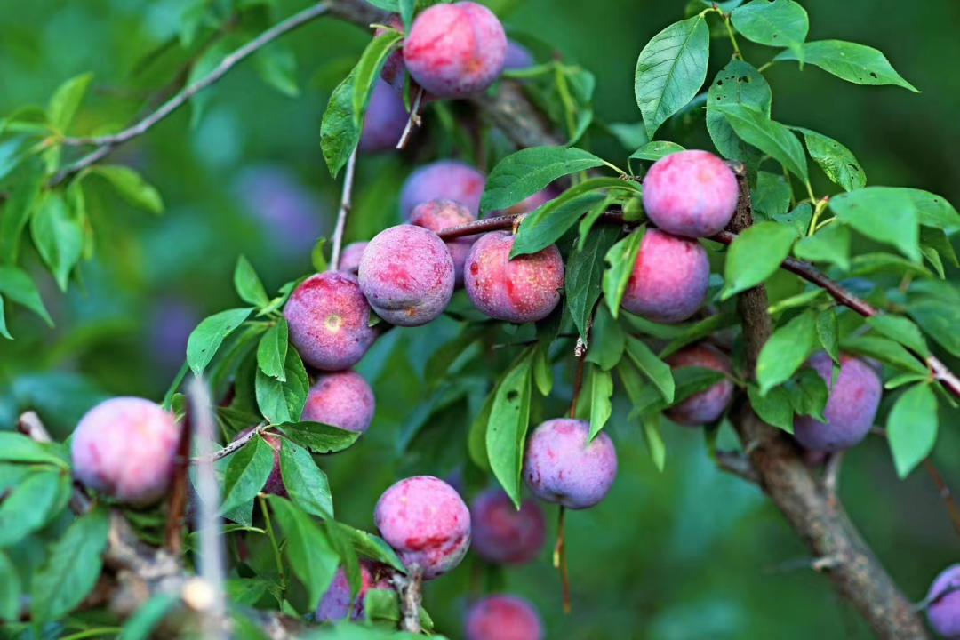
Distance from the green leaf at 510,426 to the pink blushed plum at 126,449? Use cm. approximately 18.3 centimeters
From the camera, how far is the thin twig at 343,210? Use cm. approximately 71.8 centimeters
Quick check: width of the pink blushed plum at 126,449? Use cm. approximately 3.7 centimeters
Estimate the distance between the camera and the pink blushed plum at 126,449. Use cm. approximately 53.2 centimeters
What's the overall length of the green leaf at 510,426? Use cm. approximately 6.4 centimeters
